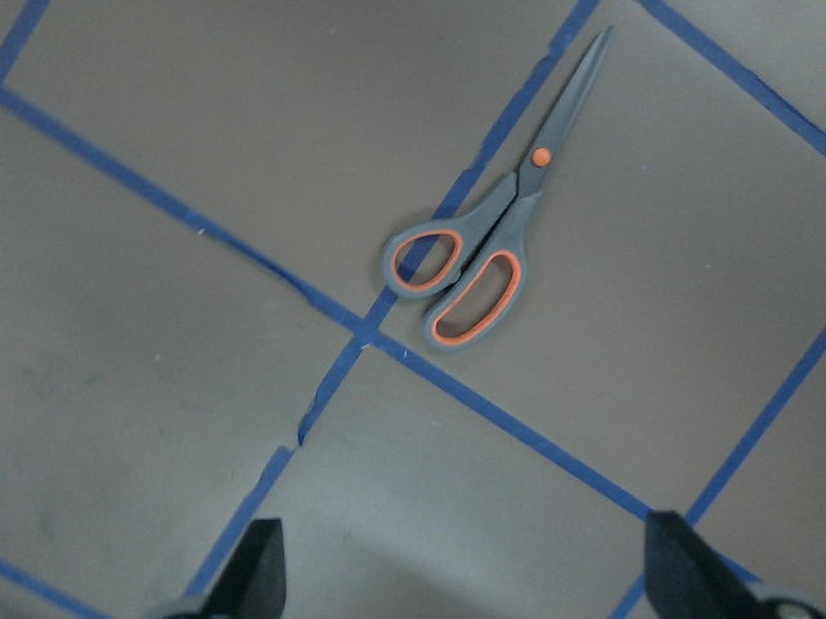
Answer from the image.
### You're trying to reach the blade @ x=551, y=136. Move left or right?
Right

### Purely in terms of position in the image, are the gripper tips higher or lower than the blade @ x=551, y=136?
Lower

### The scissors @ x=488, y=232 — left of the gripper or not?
No

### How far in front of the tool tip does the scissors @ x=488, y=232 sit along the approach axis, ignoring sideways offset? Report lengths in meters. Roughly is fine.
About 0.19m

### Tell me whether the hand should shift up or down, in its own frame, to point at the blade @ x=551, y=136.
Up

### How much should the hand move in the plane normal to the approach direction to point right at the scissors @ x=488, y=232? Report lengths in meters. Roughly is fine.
0.03m right and 0.08m up

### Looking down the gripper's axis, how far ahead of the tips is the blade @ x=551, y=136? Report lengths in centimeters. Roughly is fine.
About 19cm

